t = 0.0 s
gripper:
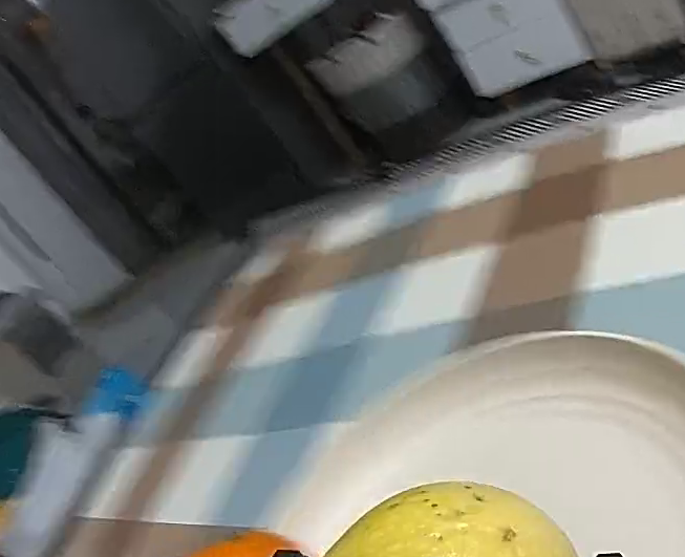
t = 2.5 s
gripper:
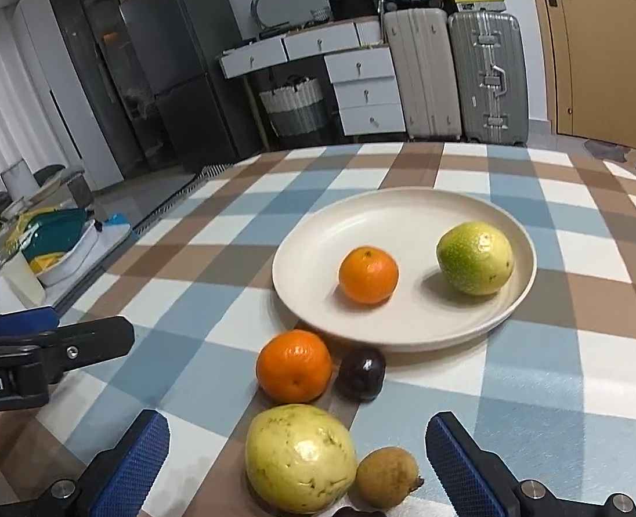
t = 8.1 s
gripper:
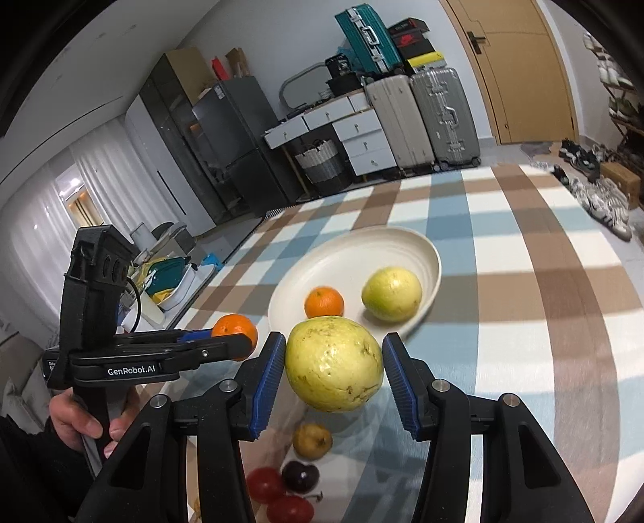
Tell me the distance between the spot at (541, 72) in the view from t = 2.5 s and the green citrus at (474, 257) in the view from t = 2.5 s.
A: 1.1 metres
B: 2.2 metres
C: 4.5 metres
B: 2.2 metres
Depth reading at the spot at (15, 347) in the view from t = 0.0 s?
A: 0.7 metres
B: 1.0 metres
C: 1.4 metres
C: 1.4 metres
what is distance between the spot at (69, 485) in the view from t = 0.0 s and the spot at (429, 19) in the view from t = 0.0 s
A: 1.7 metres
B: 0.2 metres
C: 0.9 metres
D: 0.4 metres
A: 1.7 metres
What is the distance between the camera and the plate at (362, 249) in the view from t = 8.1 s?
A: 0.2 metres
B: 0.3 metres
B: 0.3 metres
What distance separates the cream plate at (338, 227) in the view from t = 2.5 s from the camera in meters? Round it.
0.3 metres
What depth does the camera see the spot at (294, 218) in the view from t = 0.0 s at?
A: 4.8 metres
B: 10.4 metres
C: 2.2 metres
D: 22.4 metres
C: 2.2 metres
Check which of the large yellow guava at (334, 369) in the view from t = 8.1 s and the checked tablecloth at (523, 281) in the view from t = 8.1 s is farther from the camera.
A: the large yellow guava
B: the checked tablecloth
B: the checked tablecloth
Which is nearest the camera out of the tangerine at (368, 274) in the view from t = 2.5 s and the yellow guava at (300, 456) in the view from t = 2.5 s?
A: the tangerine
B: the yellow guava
B: the yellow guava
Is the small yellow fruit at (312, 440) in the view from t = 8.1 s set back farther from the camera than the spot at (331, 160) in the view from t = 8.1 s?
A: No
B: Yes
A: No
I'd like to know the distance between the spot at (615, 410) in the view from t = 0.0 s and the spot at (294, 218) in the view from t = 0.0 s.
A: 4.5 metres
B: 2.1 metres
B: 2.1 metres
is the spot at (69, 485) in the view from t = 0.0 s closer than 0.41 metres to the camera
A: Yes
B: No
B: No
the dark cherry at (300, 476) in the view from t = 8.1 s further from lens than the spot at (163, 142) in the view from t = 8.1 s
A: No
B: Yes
A: No
